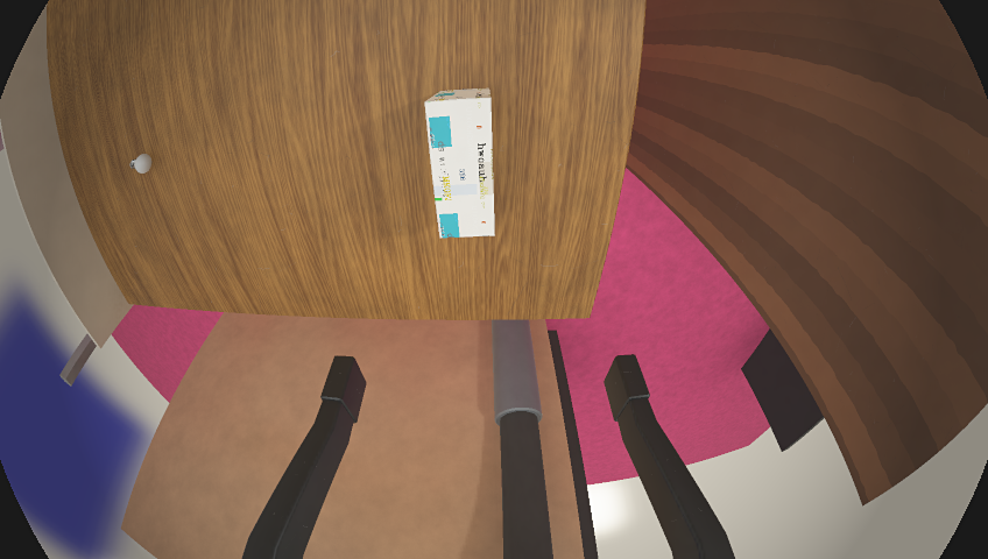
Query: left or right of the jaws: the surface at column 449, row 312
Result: left
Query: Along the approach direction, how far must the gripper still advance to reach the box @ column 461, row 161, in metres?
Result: 0.151m
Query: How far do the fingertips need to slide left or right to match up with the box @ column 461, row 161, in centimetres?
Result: left 1.5cm
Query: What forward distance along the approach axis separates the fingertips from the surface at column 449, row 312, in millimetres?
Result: 234mm
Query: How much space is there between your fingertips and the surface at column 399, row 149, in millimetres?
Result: 252mm
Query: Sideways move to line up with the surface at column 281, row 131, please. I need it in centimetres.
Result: left 21.1cm
